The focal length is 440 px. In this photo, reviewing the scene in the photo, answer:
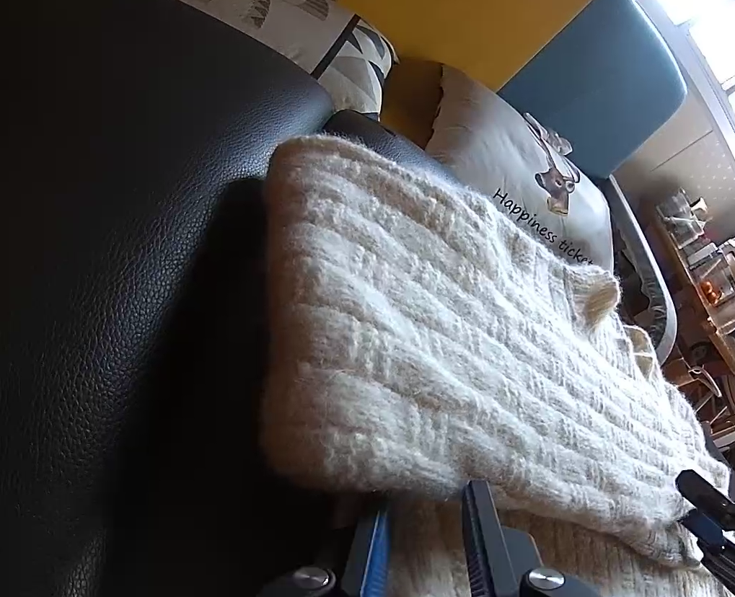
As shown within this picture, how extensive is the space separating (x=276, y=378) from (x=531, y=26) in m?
0.927

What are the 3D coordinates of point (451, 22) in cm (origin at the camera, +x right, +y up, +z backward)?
(14.3, 56.0, -75.2)

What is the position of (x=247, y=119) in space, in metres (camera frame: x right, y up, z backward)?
(-0.065, 0.096, -0.216)

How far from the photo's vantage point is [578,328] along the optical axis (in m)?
0.270

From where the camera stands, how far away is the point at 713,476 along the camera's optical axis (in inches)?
12.93

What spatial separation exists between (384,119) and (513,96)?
30.9 cm

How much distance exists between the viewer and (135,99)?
177 millimetres

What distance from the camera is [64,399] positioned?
10.1cm

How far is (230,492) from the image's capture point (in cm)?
11.6

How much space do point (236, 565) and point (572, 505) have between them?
0.137 meters

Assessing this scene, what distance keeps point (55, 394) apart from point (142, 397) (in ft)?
0.090

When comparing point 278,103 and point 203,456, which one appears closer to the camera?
point 203,456

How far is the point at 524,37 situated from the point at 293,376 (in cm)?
91.9

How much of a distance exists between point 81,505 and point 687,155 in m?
1.656

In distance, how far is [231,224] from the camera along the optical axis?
17.4cm

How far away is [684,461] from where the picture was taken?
0.923 ft

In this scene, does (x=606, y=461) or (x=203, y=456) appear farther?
(x=606, y=461)

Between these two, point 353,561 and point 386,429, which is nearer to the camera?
point 353,561

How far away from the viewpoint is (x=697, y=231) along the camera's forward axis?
112.5cm

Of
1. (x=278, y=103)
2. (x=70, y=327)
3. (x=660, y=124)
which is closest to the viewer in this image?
(x=70, y=327)

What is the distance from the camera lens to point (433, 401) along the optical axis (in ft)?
0.448

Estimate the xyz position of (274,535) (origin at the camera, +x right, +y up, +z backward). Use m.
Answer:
(-0.029, -0.068, -0.114)

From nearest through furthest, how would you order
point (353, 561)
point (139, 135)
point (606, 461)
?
point (353, 561)
point (139, 135)
point (606, 461)
